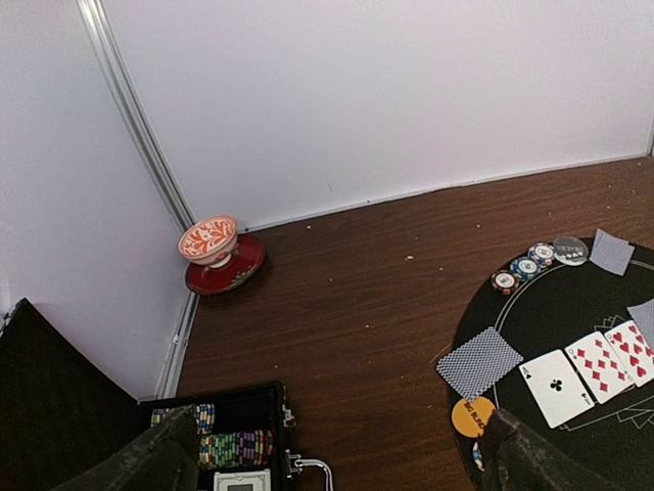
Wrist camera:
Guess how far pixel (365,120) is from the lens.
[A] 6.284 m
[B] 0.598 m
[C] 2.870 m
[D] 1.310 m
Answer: [B]
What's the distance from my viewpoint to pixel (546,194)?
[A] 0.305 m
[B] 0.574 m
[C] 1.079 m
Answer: [B]
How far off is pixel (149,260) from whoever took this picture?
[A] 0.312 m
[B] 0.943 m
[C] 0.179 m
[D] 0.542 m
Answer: [D]
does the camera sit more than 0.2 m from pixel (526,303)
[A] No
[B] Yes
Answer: [B]
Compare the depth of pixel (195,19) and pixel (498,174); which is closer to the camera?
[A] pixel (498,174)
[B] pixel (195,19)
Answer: [B]
